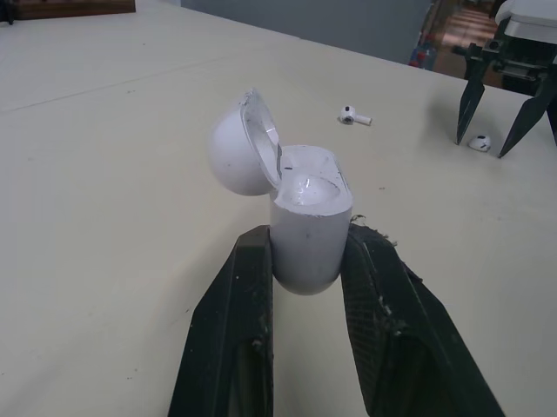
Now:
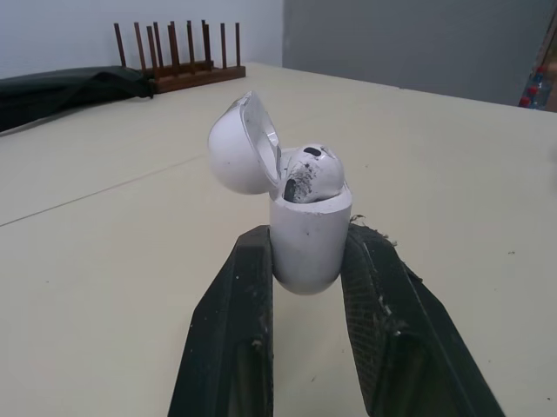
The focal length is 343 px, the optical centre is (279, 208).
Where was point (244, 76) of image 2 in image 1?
[133, 11]
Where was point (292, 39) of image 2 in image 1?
out of view
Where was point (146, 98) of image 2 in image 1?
[3, 23]
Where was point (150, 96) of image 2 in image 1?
[9, 22]
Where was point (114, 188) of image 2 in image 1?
out of view
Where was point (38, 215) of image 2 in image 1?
out of view
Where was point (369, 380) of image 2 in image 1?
on the gripper
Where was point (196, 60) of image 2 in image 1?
out of view
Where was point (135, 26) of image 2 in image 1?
out of view
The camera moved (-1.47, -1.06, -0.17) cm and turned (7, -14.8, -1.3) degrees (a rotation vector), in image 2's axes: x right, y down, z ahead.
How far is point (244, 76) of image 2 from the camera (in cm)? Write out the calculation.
Same point in image 1: (133, 11)
Lens distortion: small
With the camera's turn undone = (133, 11) rotated by (-7, 14.8, 1.3) degrees = (238, 72)
Shift in x = 238 − 244 = -6 px, too small to triangulate
Estimated depth ≈ 67.8 cm
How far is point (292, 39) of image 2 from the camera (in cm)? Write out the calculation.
Same point in image 1: out of view, so can't triangulate
Estimated depth ≈ 88.6 cm
